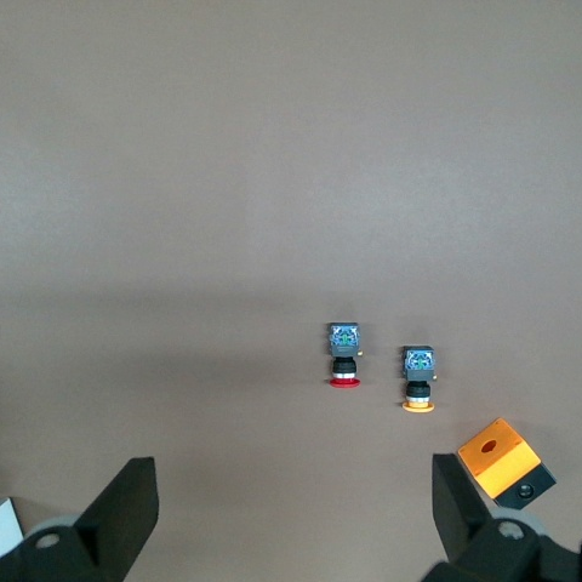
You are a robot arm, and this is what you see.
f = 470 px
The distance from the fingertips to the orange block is four hundred forty-five millimetres.
